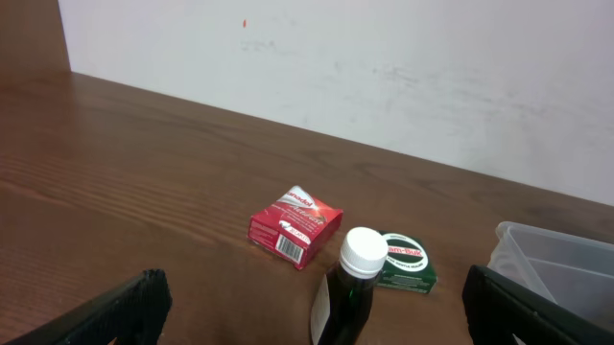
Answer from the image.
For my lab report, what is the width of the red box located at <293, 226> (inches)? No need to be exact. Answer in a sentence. For the red box located at <293, 226>, the width is 3 in.
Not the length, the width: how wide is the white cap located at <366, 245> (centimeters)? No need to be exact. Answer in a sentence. Side to side, the width of the white cap located at <366, 245> is about 3 cm.
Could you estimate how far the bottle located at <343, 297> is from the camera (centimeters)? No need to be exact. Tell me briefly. The depth of the bottle located at <343, 297> is 21 cm.
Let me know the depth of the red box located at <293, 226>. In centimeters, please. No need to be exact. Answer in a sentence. The distance between the lens and the red box located at <293, 226> is 32 cm.
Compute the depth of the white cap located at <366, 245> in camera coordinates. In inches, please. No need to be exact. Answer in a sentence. The z-distance from the camera to the white cap located at <366, 245> is 8 in.
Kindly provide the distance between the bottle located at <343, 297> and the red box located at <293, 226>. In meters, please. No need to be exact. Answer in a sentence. The actual distance between the bottle located at <343, 297> and the red box located at <293, 226> is close to 0.12 m.
